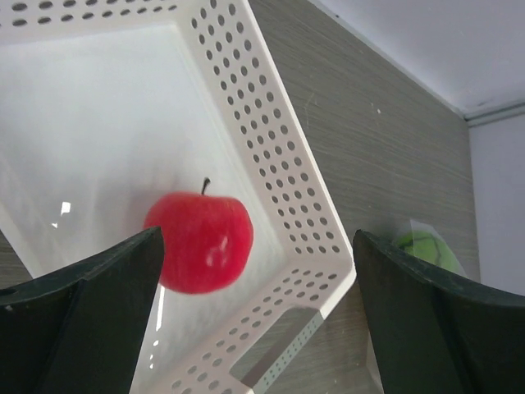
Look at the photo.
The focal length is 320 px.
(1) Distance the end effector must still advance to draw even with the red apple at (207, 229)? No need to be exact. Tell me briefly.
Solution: 3cm along the approach axis.
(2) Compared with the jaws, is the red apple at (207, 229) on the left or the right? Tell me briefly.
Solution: It's left for the red apple at (207, 229).
